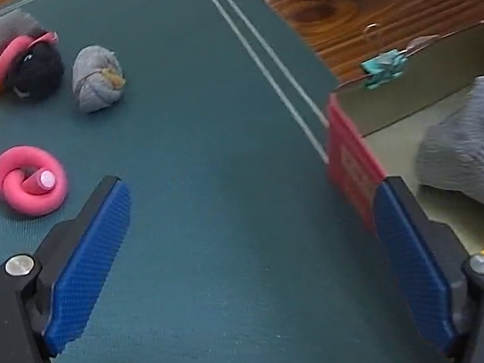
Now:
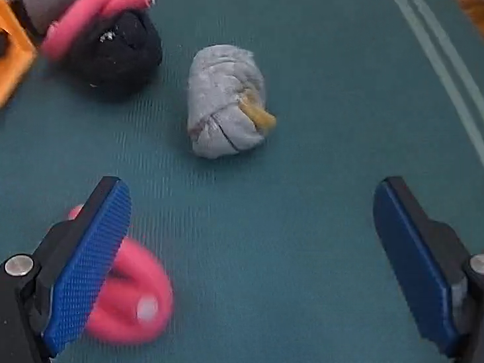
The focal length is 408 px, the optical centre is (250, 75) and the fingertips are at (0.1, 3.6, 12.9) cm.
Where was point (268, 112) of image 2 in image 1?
[122, 78]
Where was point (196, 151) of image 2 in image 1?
[82, 107]
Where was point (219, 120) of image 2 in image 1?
[88, 82]
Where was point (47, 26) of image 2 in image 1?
out of view
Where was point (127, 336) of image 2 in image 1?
[34, 204]
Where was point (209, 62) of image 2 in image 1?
[83, 54]
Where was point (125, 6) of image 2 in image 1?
[39, 43]
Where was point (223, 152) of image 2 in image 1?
[97, 104]
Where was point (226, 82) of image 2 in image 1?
[92, 62]
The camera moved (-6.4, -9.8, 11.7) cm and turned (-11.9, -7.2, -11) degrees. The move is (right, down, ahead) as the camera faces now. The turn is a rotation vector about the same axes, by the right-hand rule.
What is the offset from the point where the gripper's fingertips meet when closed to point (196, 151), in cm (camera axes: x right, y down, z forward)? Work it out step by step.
Match in image 1: (82, 107)
Lens distortion: noticeable, but triangulation still works here
Corrected for the turn = (82, 107) rotated by (11.9, 7.2, 11) degrees = (143, -4)
Disparity in y = -4 - 151 = -155 px
Pixels from centre = -4 - 75 = -79 px
Depth = (focal length * move down - pixels from centre * move ahead) / disparity = (408 * (-9.8) - (-79) * 11.7) / (-155) = (-3998.4 - (-924.3)) / (-155) = -3074.1 / (-155) = 19.8 cm
Right of the camera = (x - centre x) * depth / focal length = (196 - 250) * 19.8 / 408 = -2.6 cm
Down from the camera = (y - centre y) * depth / focal length = (151 - 75) * 19.8 / 408 = 3.7 cm
From the fingertips = (right, down, depth) - fingertips = (-2.6, 3.7, 19.8) - (0.1, 3.6, 12.9) = (-2.7, 0.1, 6.9) cm
Between the fingers? no
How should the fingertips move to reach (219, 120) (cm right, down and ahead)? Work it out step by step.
Match in image 1: (88, 82)
Lens distortion: small
Corrected for the turn = (88, 82) rotated by (11.9, 7.2, 11) degrees = (151, -28)
Disparity in y = -28 - 120 = -148 px
Pixels from centre = -28 - 75 = -103 px
Depth = (focal length * move down - pixels from centre * move ahead) / disparity = (408 * (-9.8) - (-103) * 11.7) / (-148) = (-3998.4 - (-1205.1)) / (-148) = -2793.3 / (-148) = 18.9 cm
Right of the camera = (x - centre x) * depth / focal length = (219 - 250) * 18.9 / 408 = -1.4 cm
Down from the camera = (y - centre y) * depth / focal length = (120 - 75) * 18.9 / 408 = 2.1 cm
From the fingertips = (right, down, depth) - fingertips = (-1.4, 2.1, 18.9) - (0.1, 3.6, 12.9) = (-1.5, -1.5, 6.0) cm
Between the fingers? no
